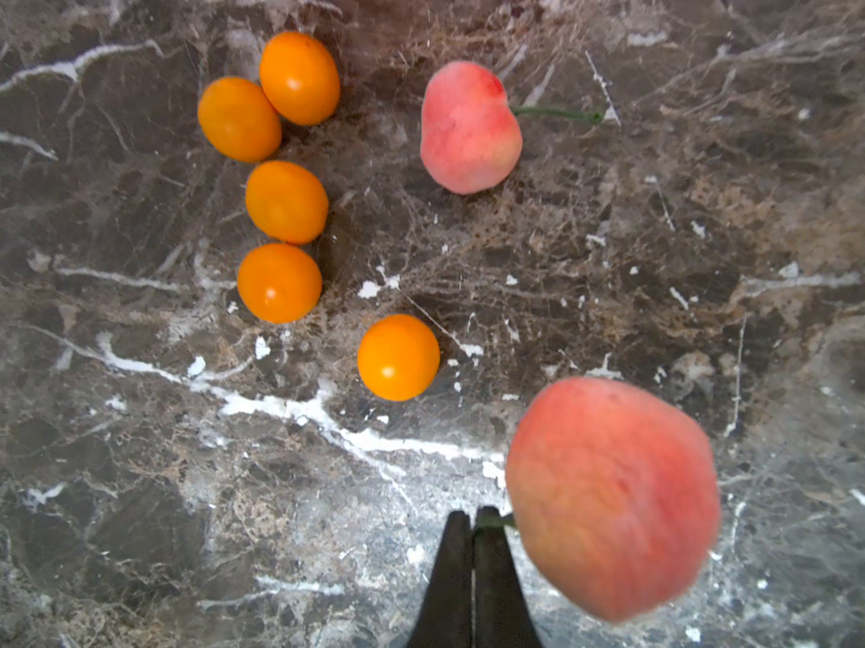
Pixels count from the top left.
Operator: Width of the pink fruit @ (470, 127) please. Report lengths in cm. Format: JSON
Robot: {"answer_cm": 4}
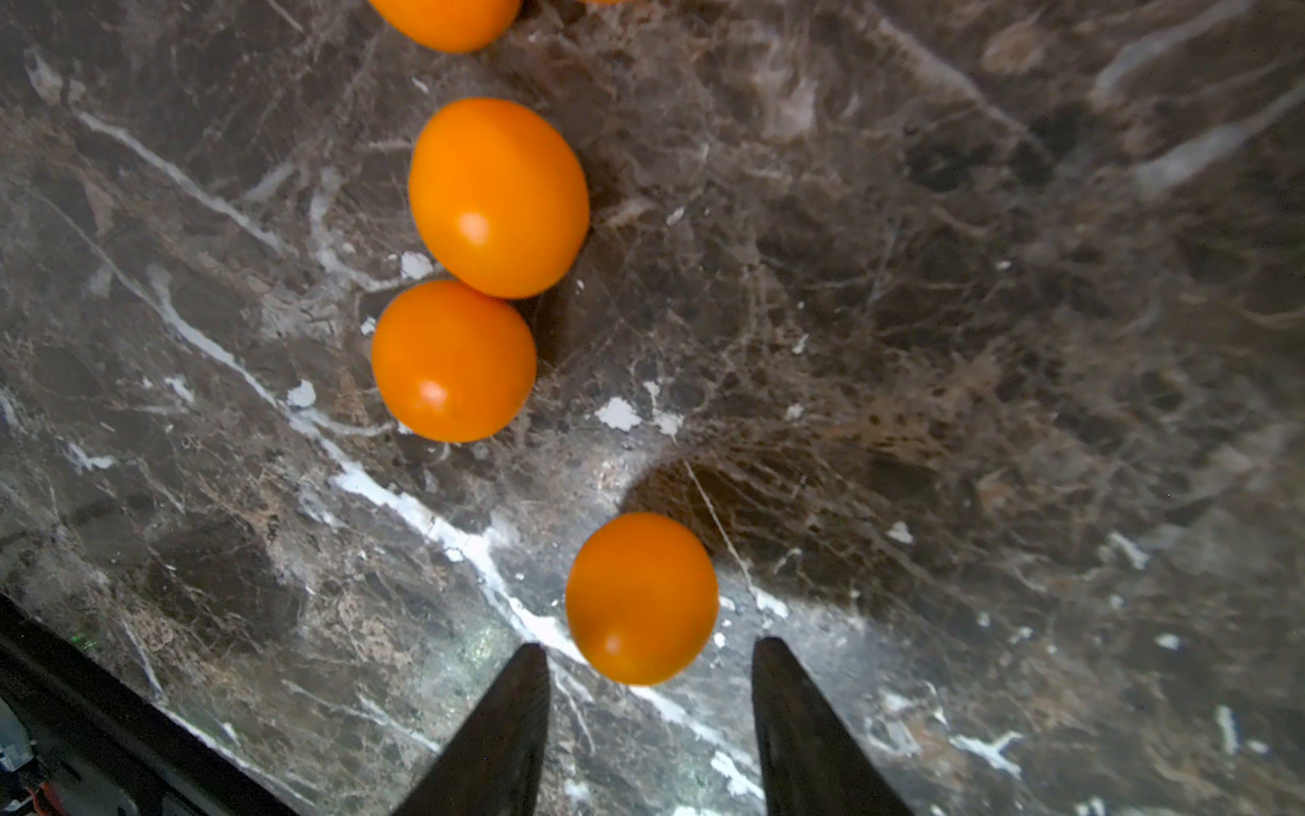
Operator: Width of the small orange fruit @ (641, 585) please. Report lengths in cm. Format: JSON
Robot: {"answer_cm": 3}
